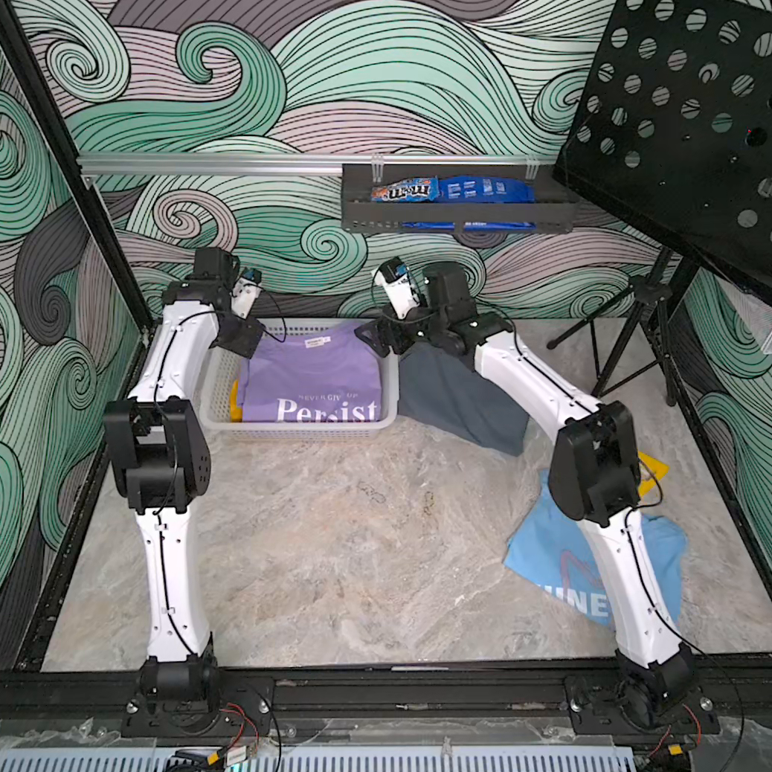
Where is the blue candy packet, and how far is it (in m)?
(473, 189), 0.937 m
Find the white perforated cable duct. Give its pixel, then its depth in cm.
(1, 767), 70.2 cm
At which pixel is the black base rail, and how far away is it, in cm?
(232, 703), 74.0 cm
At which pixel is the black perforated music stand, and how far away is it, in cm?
(727, 132), 66.0 cm
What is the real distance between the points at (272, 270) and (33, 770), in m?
0.904
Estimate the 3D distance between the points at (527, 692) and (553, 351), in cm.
66.9
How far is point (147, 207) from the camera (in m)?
1.058
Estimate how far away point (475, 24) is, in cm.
81.9
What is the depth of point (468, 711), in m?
0.761
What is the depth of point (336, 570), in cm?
87.5
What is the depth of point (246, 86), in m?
0.888
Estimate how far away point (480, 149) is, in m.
0.971
